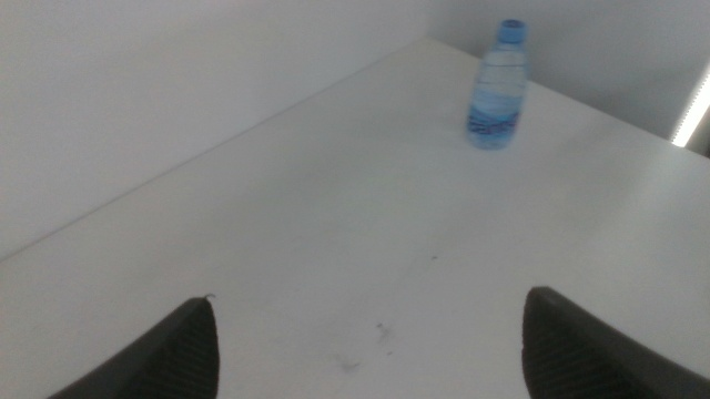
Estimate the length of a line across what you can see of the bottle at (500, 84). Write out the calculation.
Real size: about 5.9 cm
Opposite edges: (477, 78), (524, 90)
Size in pixels = sqrt((524 - 477)^2 + (90 - 78)^2) = 49 px
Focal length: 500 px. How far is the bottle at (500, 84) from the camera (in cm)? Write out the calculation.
Distance from the camera = focal length * real size / size in pixels = 500 * 5.9 / 49 = 60.2 cm
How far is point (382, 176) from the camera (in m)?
0.64
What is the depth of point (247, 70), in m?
0.68
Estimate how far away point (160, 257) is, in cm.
57.3
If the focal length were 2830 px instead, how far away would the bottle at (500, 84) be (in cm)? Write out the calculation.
Distance from the camera = focal length * real size / size in pixels = 2830 * 5.9 / 49 = 340.8 cm
